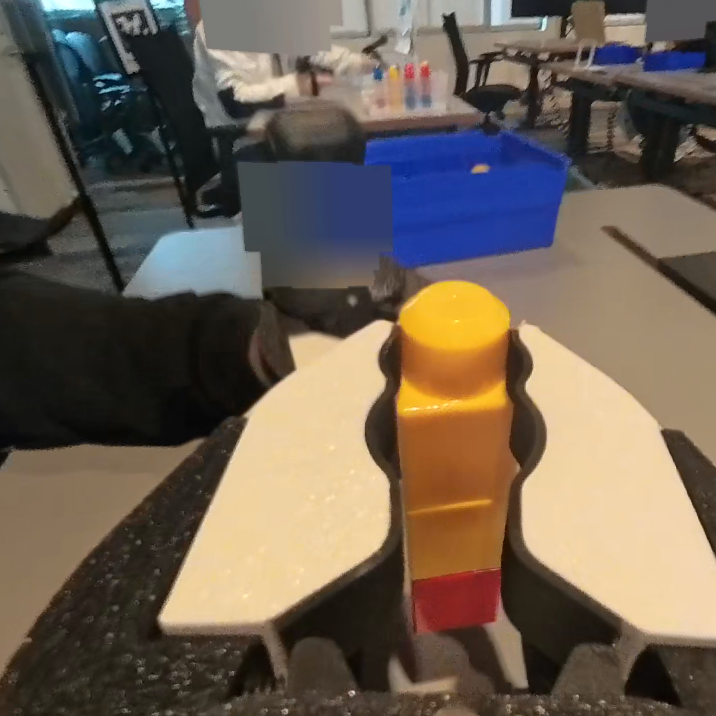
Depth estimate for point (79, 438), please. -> 42.3cm.
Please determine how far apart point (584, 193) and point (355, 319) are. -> Straight line: 65.3cm.
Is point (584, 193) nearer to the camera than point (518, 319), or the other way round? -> Point (518, 319).
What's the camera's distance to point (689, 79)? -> Looks like 245.2cm.
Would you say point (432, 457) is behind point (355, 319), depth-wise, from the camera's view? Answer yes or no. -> No.
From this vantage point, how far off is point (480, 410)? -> Maybe 12.2cm.
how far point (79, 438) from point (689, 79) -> About 311.7cm, straight-line.
